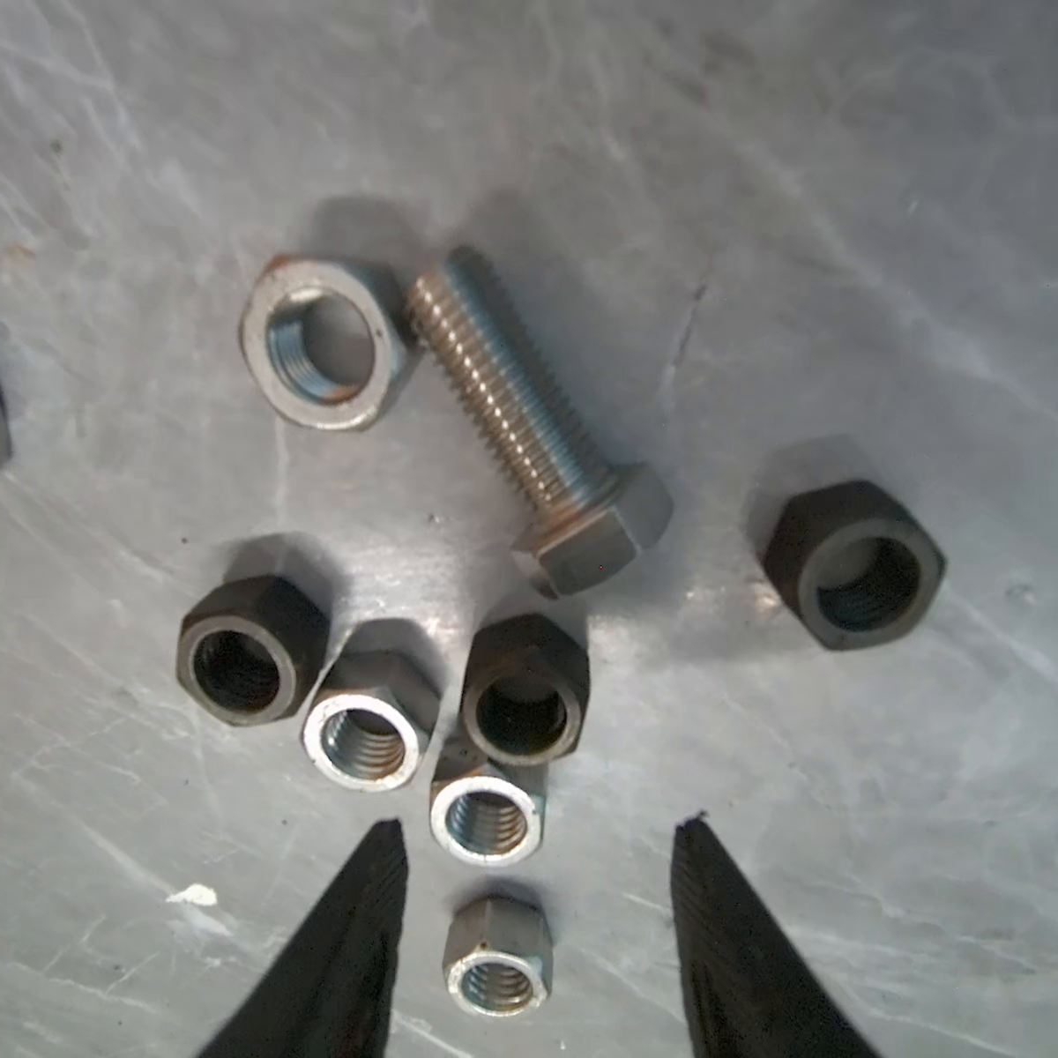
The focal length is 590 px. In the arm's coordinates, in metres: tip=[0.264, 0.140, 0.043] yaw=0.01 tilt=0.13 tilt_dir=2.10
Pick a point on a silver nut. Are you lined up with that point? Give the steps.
Silver nut: pixel (495, 964)
Where the gripper would land: (551, 766)
Error right in the picture ≈ -0.014 m
Error up in the picture ≈ -0.065 m
Picture right, in the arm's axes = (cos(yaw), sin(yaw)) = (cos(0.01), sin(0.01)) = (1.000, 0.010)
Picture up, in the arm's axes = (-sin(yaw), cos(yaw)) = (-0.010, 1.000)
Move = error right · picture right + error up · picture up = -0.014 · (1.000, 0.010) + (-0.065) · (-0.010, 1.000) = (-0.013, -0.065) m
Target = tip + move = (0.264, 0.140) + (-0.013, -0.065) = (0.251, 0.075) m
Distance to move = √((-0.013)² + (-0.065)²) = 0.066 m
Lined up (within 0.02 m)? 0.066 ≥ 0.02, so no
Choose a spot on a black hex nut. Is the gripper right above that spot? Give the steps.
Black hex nut: pixel (525, 711)
Where the gripper would land: (551, 766)
Error right in the picture ≈ -0.006 m
Error up in the picture ≈ 0.006 m
Picture right, in the arm's axes = (cos(yaw), sin(yaw)) = (cos(0.01), sin(0.01)) = (1.000, 0.010)
Picture up, in the arm's axes = (-sin(yaw), cos(yaw)) = (-0.010, 1.000)
Move = error right · picture right + error up · picture up = -0.006 · (1.000, 0.010) + 0.006 · (-0.010, 1.000) = (-0.006, 0.006) m
Target = tip + move = (0.264, 0.140) + (-0.006, 0.006) = (0.258, 0.146) m
Distance to move = √((-0.006)² + 0.006²) = 0.008 m
Lined up (within 0.02 m)? 0.008 < 0.02, so yes
